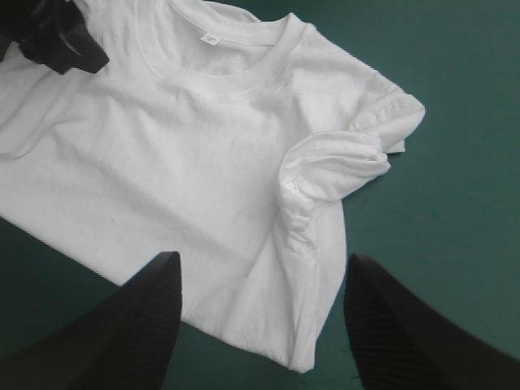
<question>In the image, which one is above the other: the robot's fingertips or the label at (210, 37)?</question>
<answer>The label at (210, 37).</answer>
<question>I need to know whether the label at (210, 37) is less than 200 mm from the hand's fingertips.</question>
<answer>No.</answer>
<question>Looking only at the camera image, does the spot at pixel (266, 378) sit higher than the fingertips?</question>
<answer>No.</answer>
